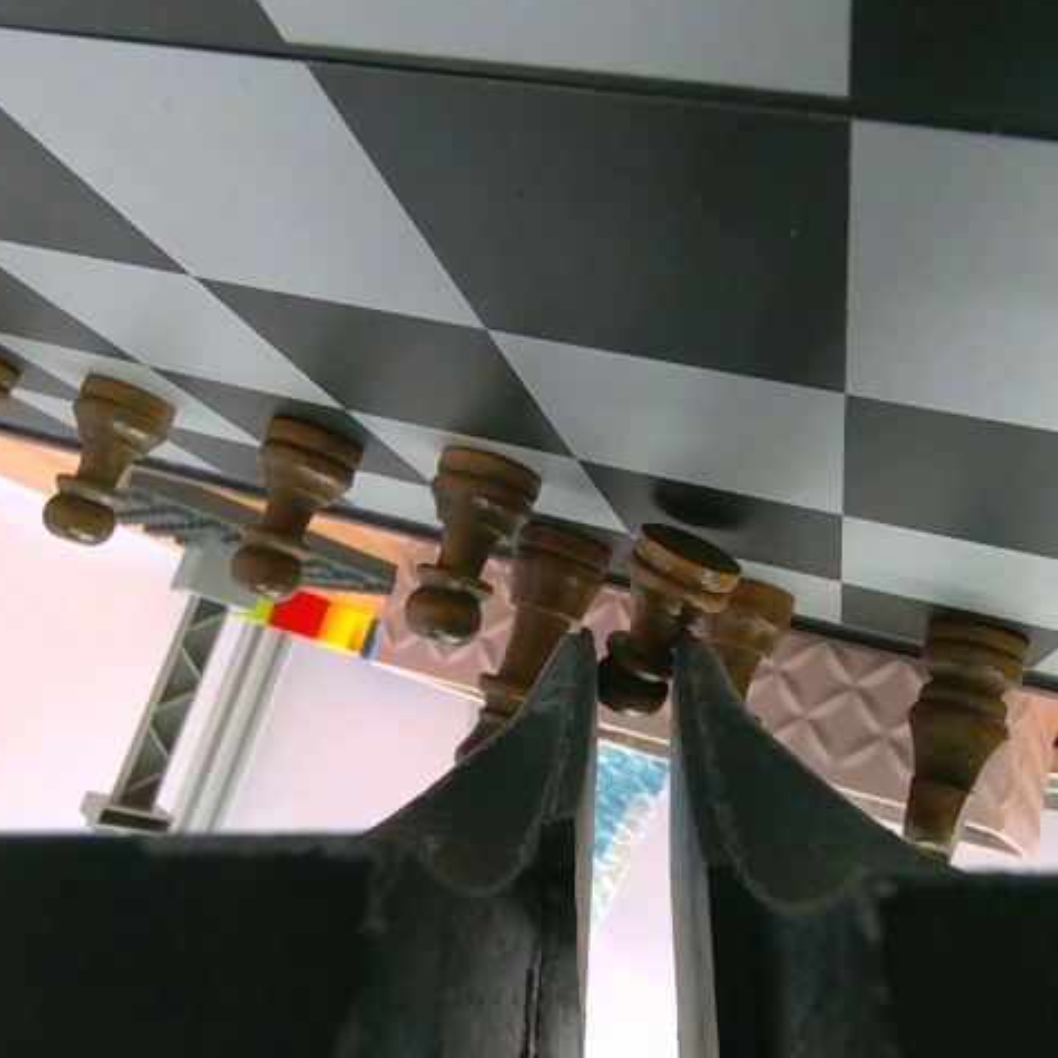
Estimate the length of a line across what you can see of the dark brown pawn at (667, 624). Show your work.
Real size ≈ 2.7 cm
Edge pixels: (642, 714), (693, 534)
Size in pixels = √((693 − 642)² + (714 − 534)²) = 187 px
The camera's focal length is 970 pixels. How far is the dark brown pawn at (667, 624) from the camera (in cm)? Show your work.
Distance from the camera = focal length × real size ÷ size in pixels = 970 × 2.7 ÷ 187 = 14.0 cm
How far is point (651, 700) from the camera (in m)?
0.14
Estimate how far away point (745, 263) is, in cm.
7.0
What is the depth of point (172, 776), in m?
0.78
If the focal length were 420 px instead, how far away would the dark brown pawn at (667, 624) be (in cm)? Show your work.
Distance from the camera = focal length × real size ÷ size in pixels = 420 × 2.7 ÷ 187 = 6.1 cm
